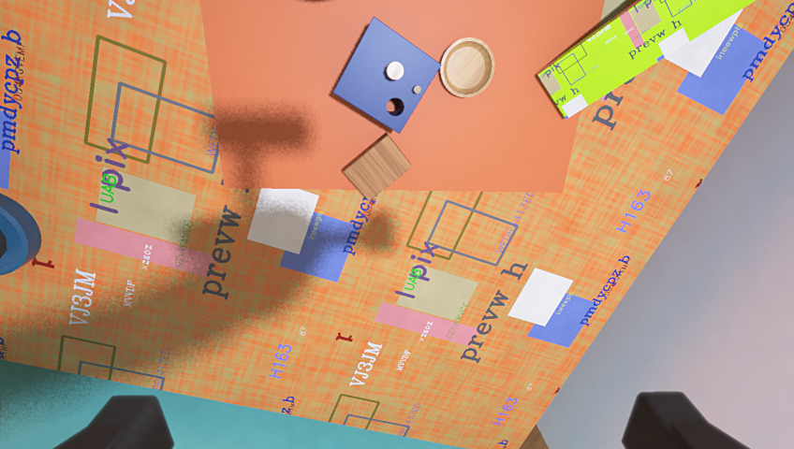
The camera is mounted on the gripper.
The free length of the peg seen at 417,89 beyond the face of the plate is 0.008 m.
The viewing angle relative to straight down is 23 degrees.
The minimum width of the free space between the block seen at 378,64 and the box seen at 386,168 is 0.009 m.
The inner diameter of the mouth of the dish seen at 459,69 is 0.049 m.
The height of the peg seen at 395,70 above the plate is 0.016 m.
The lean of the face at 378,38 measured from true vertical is 90 degrees.
